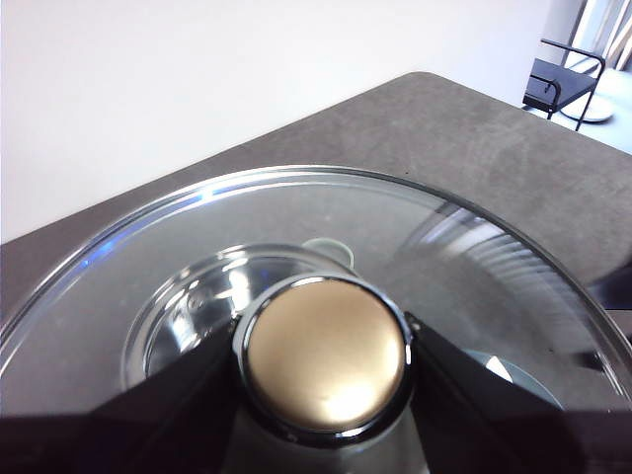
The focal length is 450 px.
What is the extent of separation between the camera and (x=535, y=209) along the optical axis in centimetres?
73.6

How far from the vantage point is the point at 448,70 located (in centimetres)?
124.2

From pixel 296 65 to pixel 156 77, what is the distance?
0.938 ft

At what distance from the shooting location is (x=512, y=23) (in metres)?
1.34

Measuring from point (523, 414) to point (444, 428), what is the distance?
0.02 metres

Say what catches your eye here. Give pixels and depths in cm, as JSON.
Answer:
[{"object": "lid", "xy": [473, 268], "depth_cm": 18.2}]

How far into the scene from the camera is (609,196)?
0.76 metres

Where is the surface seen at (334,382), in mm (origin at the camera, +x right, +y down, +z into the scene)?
(2, 31, 95)

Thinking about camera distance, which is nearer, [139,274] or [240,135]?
[139,274]

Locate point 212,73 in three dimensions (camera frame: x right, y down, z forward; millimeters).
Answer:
(-193, -288, 788)

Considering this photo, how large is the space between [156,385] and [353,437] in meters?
0.04

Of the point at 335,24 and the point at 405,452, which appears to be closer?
the point at 405,452

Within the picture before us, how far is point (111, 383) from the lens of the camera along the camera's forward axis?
0.520ft

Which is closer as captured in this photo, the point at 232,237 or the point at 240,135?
the point at 232,237

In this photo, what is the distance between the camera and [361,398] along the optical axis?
0.09 meters

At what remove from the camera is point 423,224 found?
192 mm

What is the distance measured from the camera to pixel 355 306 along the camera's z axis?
106 millimetres

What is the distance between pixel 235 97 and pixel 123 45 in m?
0.22
